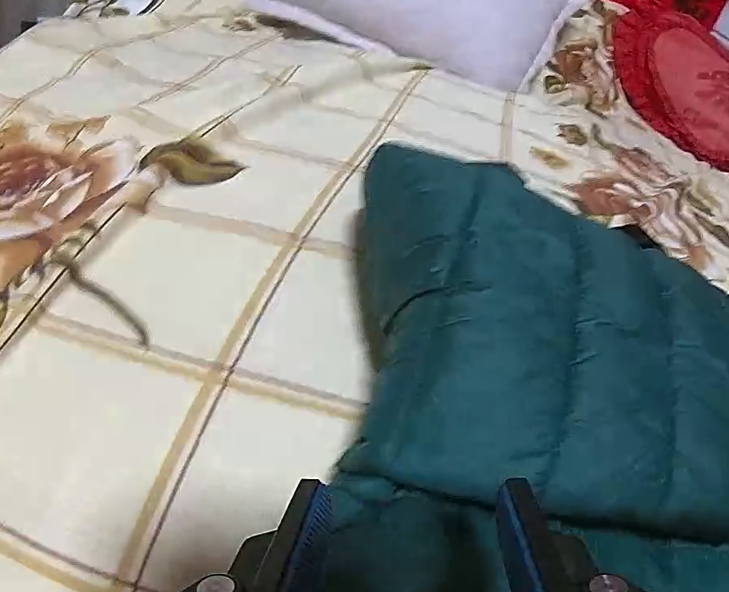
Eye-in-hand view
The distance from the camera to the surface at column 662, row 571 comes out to 13.3 cm.
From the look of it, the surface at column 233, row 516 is 15.7 cm from the camera.
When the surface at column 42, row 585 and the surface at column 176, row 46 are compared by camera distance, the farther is the surface at column 176, row 46.
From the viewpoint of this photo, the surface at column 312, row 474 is 17.5 cm away.
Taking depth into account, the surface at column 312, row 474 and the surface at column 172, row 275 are 12.2 cm apart.
